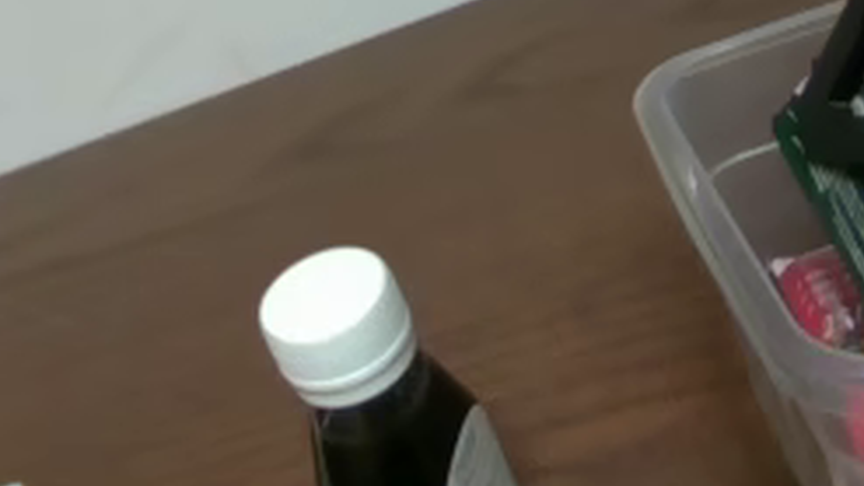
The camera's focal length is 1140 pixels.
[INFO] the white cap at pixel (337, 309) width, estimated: 2.8 cm
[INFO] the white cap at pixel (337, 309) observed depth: 23.8 cm
